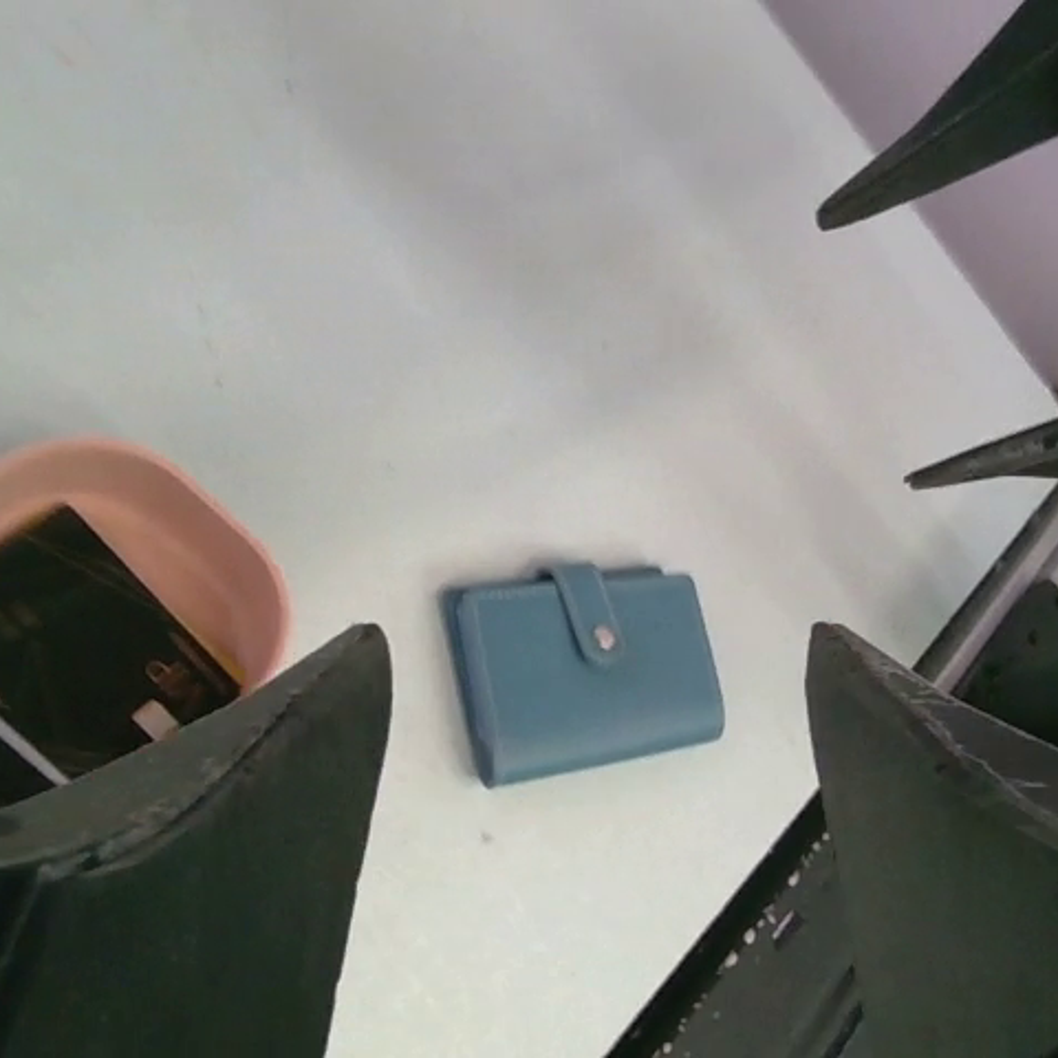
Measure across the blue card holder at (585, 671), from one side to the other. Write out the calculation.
Real span ≈ 7.9 cm
Edge pixels: (562, 564), (605, 762)
Span in the image = √((605 − 562)² + (762 − 564)²) = 203 px
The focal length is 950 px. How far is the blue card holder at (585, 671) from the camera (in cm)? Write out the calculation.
Depth = focal length × real span / span in the image = 950 × 7.9 / 203 = 37.0 cm
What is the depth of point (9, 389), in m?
0.318
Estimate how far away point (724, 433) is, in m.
0.474
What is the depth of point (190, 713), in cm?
30.3
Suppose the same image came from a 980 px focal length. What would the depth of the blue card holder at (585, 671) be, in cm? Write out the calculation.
Depth = focal length × real span / span in the image = 980 × 7.9 / 203 = 38.1 cm
